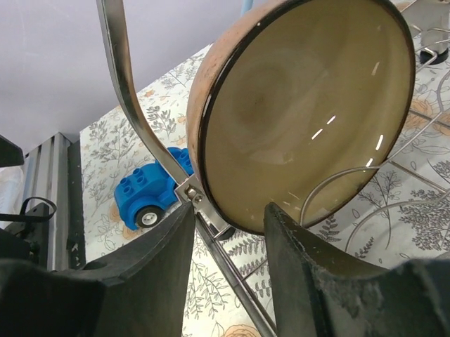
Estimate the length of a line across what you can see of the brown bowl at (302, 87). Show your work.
True span ≈ 12.1 cm
Opposite edges: (194, 168), (406, 25)
Span in the image = √((406 - 194)² + (168 - 25)²) = 256 px
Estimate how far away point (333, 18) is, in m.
0.15
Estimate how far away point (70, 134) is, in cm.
58.8
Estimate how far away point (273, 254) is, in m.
0.11
